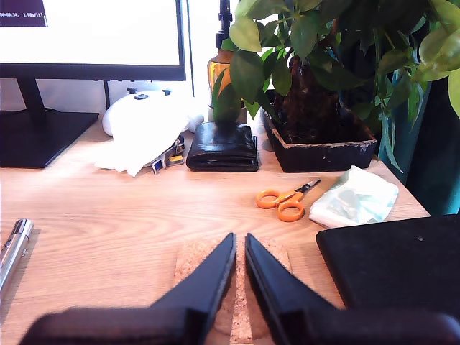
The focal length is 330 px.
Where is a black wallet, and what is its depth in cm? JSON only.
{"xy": [224, 146], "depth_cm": 42.8}
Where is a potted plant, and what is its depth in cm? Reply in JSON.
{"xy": [315, 133], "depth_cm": 47.2}
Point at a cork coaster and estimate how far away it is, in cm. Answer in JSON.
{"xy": [243, 332], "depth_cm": 23.5}
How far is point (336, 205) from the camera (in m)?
0.33
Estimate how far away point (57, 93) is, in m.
0.58
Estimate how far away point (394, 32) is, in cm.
35.2
